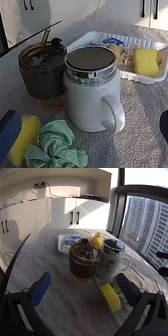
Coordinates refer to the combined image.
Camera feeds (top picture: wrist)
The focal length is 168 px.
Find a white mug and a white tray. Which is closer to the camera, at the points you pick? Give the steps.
White mug: at (93, 100), depth ~ 22.4 cm
White tray: at (164, 65), depth ~ 37.0 cm
Comparison: 22.4 < 37.0
Closer: white mug
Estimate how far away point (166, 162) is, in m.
0.198
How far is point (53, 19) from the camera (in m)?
1.005
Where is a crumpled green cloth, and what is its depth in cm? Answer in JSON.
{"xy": [54, 152], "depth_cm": 18.0}
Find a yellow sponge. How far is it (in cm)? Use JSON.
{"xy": [146, 62], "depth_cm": 36.9}
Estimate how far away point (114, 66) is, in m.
0.223
